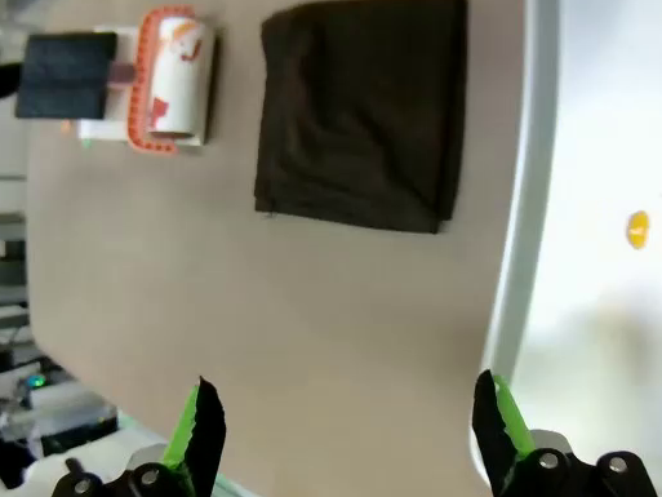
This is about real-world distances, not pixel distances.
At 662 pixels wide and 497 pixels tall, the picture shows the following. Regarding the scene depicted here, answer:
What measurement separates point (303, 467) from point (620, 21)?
410 mm

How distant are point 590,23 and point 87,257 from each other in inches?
23.42

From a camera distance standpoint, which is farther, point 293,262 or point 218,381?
point 218,381

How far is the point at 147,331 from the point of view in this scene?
1.601 feet

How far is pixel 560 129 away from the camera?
0.817ft

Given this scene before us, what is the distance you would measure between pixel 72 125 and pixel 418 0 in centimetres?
51.1

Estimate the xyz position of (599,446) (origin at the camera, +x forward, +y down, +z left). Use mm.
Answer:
(241, 122, -166)

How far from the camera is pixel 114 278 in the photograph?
0.52 meters

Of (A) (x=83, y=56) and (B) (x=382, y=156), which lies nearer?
(B) (x=382, y=156)

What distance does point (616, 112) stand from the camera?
0.756 feet

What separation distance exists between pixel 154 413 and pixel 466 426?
14.43 inches

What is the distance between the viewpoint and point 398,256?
0.32 metres

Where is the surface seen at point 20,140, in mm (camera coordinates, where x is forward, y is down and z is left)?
(2608, -724, 2068)

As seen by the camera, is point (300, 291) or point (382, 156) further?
point (300, 291)

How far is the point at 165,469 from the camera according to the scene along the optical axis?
9.4cm

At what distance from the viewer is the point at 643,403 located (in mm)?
227

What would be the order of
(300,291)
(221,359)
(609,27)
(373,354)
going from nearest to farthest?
(609,27) → (373,354) → (300,291) → (221,359)

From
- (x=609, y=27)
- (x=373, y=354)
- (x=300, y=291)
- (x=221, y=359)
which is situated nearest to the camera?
(x=609, y=27)

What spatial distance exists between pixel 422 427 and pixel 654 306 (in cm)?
17.6

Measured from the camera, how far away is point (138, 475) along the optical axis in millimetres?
92

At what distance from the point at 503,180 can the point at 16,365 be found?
2201 millimetres

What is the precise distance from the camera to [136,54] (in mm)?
377

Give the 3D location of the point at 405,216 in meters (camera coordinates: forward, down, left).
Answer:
(0.301, -0.021, -0.048)
